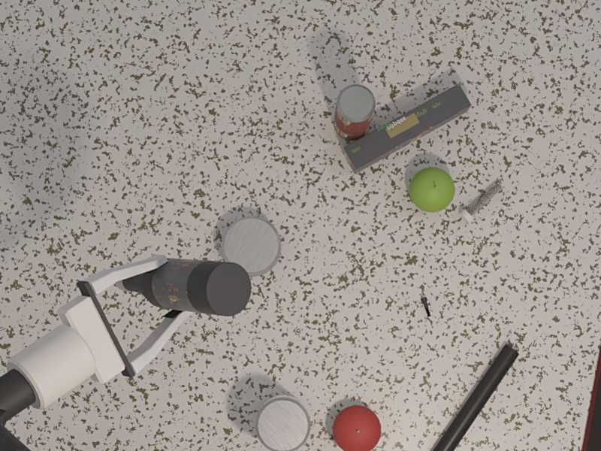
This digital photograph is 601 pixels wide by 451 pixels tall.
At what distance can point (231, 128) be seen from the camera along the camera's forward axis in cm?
163.8

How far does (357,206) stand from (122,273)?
474mm

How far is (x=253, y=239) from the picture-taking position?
1582 mm

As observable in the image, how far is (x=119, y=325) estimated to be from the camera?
160.1 centimetres

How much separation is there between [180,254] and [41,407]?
1.509 feet

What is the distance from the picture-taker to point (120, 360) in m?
1.255

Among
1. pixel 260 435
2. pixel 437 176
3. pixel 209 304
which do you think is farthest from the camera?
pixel 437 176

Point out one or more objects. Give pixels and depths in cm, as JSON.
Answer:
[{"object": "can", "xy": [282, 424], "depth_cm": 147.7}, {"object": "bolt", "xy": [480, 204], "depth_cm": 161.0}]

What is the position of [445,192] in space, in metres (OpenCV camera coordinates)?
(0.205, -0.046, 1.570)

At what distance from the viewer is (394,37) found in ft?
5.432

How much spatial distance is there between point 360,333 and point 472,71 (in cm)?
42.2

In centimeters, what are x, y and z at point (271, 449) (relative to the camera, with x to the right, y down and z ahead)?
(-3.8, 29.8, 147.5)

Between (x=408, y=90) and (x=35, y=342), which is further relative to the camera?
(x=408, y=90)

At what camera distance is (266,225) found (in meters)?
1.585

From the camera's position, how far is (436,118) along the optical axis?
5.238 feet

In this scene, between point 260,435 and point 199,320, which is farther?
point 199,320

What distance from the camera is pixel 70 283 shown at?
1608mm

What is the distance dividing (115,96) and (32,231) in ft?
0.760
